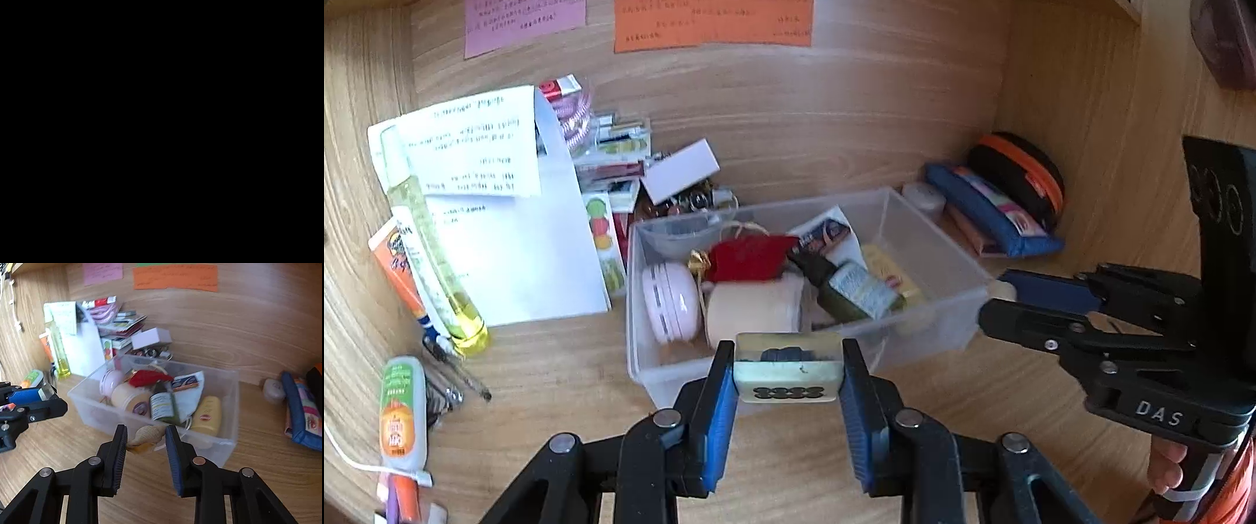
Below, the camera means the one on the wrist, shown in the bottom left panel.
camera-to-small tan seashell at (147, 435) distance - 0.12 m
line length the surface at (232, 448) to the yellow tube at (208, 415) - 0.10 m
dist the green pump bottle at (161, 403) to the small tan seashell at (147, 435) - 0.10 m
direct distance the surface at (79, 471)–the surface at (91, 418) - 0.20 m
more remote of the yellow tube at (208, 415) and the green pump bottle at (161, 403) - the yellow tube
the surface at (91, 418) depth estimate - 0.25 m
